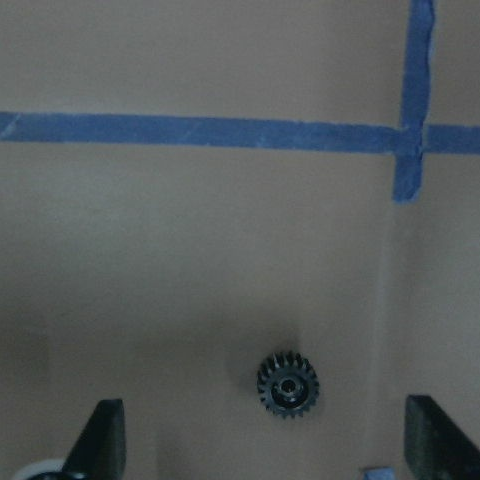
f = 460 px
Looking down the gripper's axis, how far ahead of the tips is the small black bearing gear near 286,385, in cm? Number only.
0.8

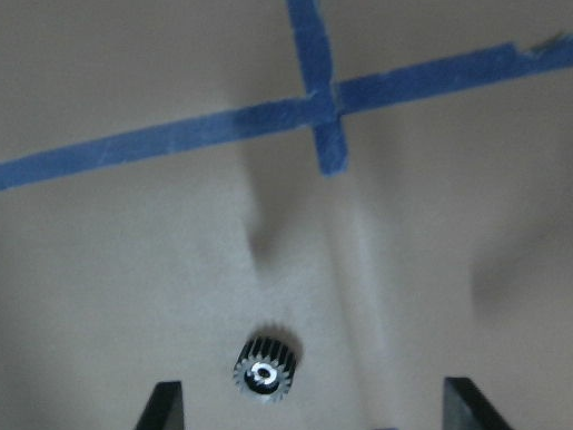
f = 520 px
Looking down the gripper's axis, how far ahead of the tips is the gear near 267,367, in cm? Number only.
2.7

